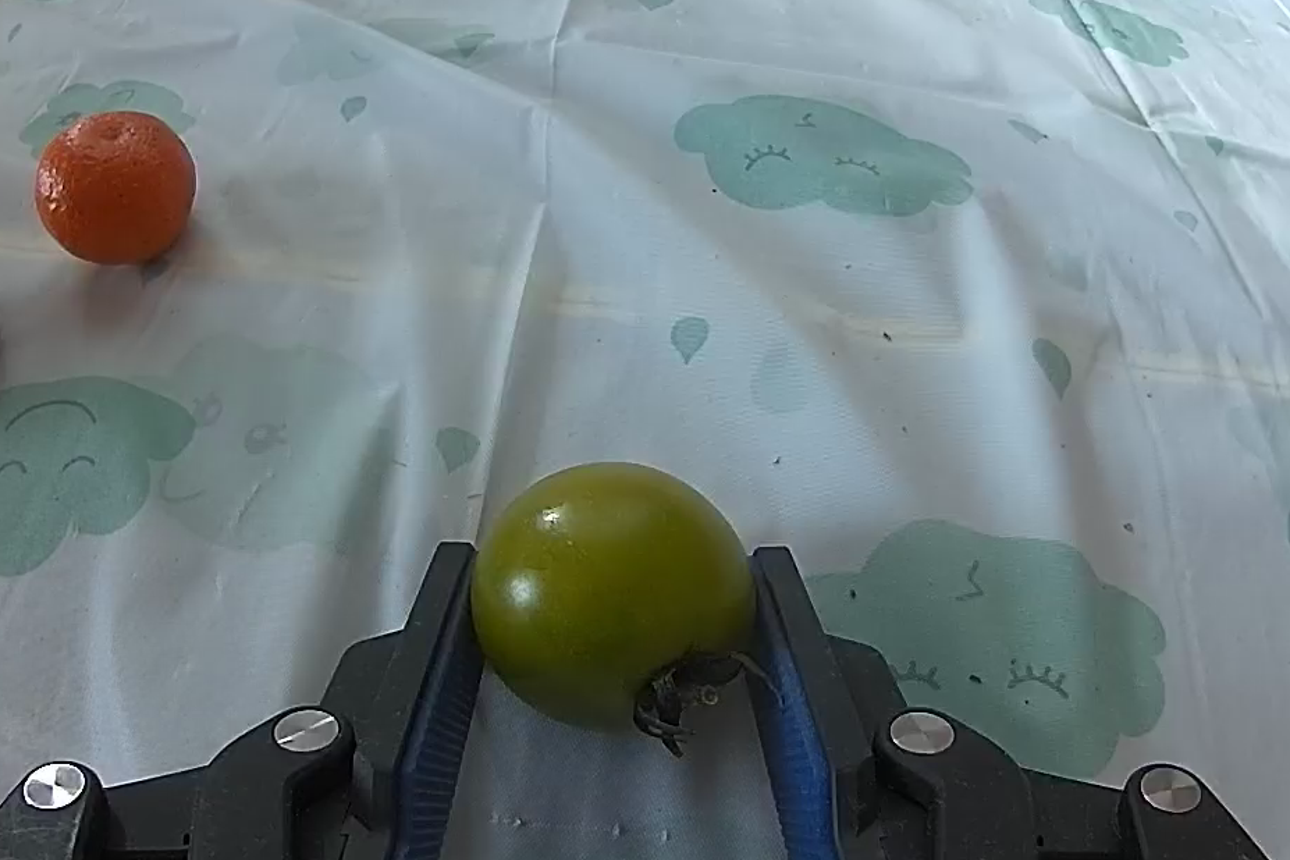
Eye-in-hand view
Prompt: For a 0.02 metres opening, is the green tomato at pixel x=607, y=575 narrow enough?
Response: no

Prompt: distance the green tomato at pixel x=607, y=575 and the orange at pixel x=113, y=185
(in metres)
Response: I get 0.136 metres.

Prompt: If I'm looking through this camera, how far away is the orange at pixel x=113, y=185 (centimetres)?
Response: That's 15.7 centimetres.

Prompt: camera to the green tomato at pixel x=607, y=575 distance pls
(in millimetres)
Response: About 95 millimetres.

